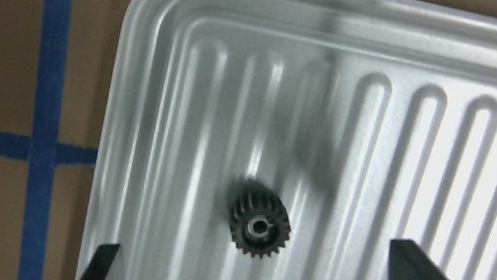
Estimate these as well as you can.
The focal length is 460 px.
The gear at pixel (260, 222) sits 11 mm from the gripper's fingertips.
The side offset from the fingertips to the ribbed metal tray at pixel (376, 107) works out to 44 mm right.
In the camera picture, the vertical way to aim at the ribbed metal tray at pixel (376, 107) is up.
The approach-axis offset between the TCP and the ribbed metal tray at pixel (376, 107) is 10 mm.
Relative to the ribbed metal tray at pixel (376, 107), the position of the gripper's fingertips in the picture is lower.
